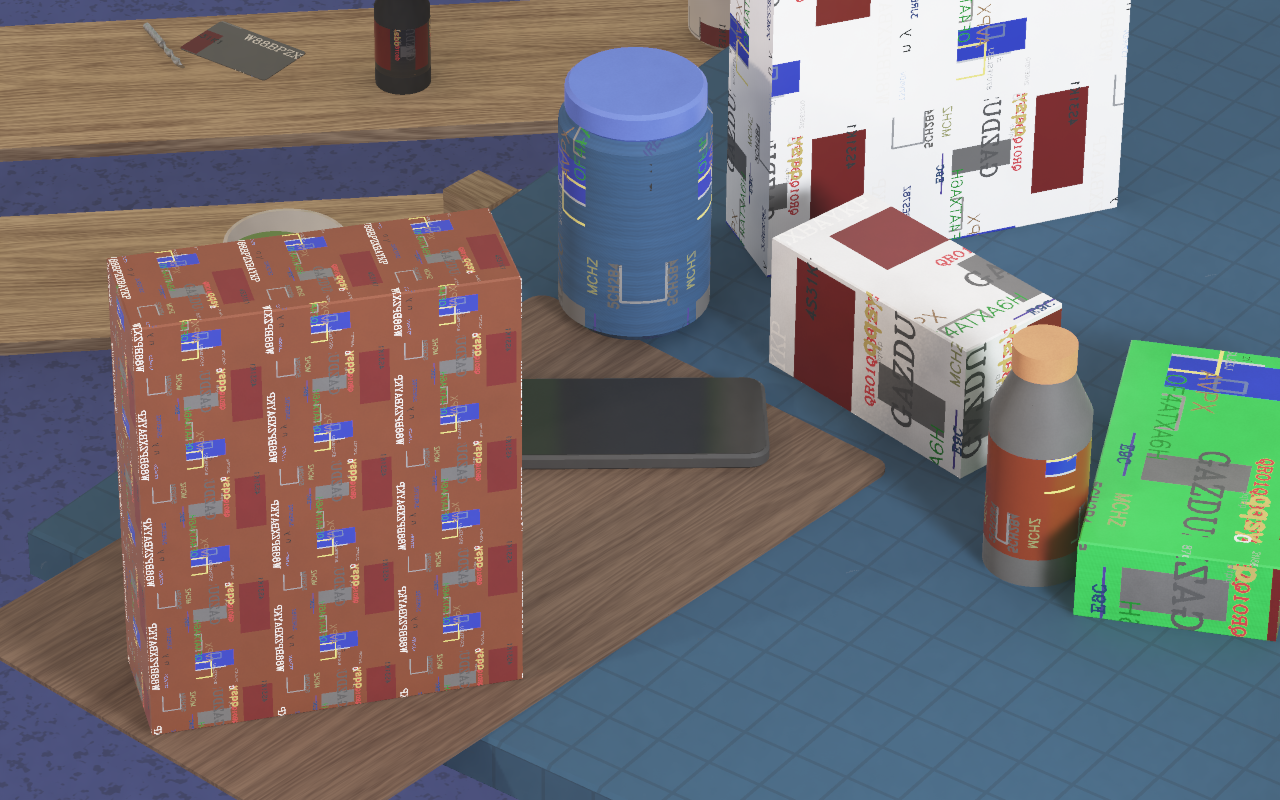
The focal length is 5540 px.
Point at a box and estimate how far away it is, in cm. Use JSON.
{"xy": [899, 326], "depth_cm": 262.6}
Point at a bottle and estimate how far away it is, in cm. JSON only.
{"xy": [1037, 462], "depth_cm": 252.4}
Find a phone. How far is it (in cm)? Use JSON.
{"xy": [644, 423], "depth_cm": 265.4}
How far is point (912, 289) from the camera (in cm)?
263.8
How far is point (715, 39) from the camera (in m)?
4.374
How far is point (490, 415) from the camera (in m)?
2.412
